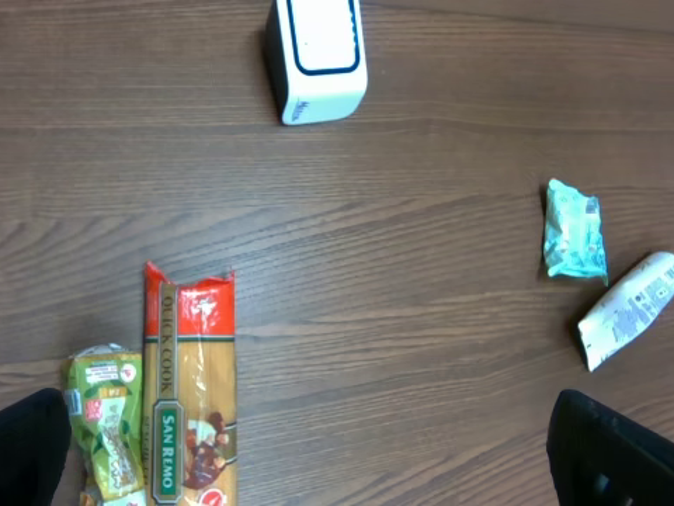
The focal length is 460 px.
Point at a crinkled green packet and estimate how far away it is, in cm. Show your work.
Pixel: (575, 245)
Opposite edges: (545, 231), (600, 231)
Span in the image = 600 - 545 = 55 px
True span ≈ 7.2 cm
Depth = focal length * true span / span in the image = 460 * 7.2 / 55 = 60.2 cm
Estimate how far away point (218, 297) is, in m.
0.401
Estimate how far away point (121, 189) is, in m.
0.436
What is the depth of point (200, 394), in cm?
38.2
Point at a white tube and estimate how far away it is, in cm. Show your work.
Pixel: (625, 311)
Opposite edges: (615, 285), (650, 321)
Span in the image = sqrt((650 - 615)^2 + (321 - 285)^2) = 50 px
True span ≈ 6.0 cm
Depth = focal length * true span / span in the image = 460 * 6.0 / 50 = 55.2 cm
